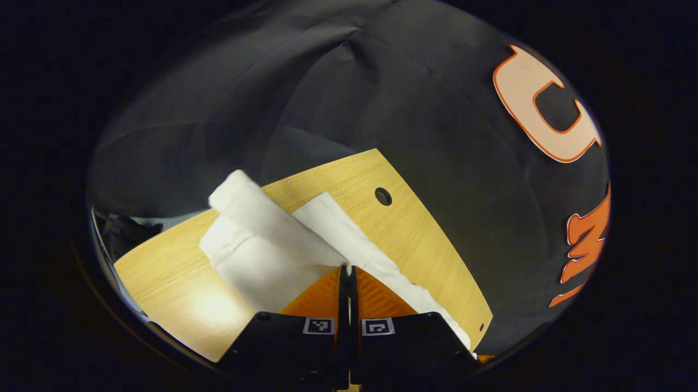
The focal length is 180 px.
Tell me if pixel <446, 138> is nearer to the camera than 0.2 m. (Y/N)
N
Depth reading at pixel <430, 152>?
Approximately 0.391 m
Give me the direct distance from pixel <451, 175> to pixel <369, 286>.
Approximately 0.392 m
Is pixel <451, 175> in front of pixel <439, 115>, as seen from the camera? (Y/N)
N
